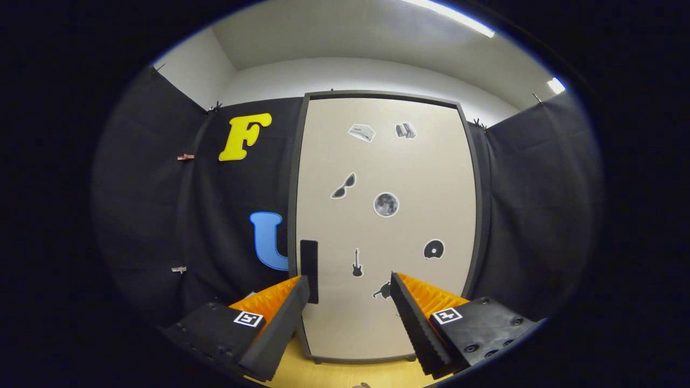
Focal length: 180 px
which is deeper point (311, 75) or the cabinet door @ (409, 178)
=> Point (311, 75)
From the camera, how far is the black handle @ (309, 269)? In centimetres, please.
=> ~29.7 cm
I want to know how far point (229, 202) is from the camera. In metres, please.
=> ~0.719 m
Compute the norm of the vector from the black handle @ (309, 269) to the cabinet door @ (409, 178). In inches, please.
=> ~10.5 in
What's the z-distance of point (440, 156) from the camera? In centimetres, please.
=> ~30.7 cm
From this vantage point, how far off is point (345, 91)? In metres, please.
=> ~0.341 m
